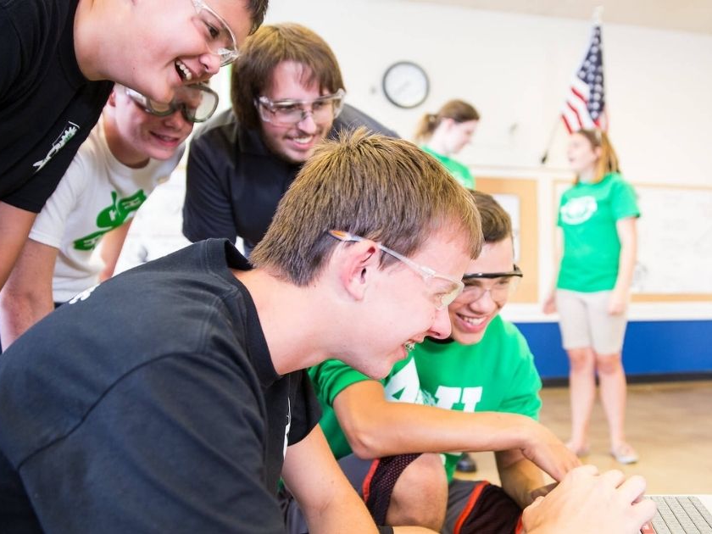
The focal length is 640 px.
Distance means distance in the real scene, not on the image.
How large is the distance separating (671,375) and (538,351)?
127 cm

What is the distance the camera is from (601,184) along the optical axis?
10.7 ft

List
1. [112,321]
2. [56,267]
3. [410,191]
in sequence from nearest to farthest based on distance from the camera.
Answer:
[112,321] → [410,191] → [56,267]

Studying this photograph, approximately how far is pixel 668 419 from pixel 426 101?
297 cm

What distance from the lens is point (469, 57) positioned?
520 centimetres

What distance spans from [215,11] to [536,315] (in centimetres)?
450

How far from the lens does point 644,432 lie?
353cm

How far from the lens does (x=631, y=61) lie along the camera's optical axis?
5.46 metres

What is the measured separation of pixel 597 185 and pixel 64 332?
310 cm

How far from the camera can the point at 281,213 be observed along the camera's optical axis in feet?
3.04

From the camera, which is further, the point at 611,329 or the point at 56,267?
the point at 611,329

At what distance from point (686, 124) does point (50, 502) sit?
6105 millimetres

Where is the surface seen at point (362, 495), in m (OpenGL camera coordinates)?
(0.01, -0.44, -1.23)

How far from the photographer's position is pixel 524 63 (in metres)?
5.28

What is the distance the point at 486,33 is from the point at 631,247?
9.33 feet

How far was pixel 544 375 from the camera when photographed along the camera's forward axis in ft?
16.8

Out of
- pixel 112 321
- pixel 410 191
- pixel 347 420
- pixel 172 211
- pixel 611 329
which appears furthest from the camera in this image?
pixel 172 211

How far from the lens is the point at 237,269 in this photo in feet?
2.85

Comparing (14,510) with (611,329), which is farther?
(611,329)

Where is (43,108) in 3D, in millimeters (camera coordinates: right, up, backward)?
(-515, 263, -1110)

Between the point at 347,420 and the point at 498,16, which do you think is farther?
the point at 498,16

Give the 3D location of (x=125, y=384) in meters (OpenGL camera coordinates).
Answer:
(-0.20, -0.10, -0.56)

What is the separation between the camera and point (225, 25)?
1.11 metres
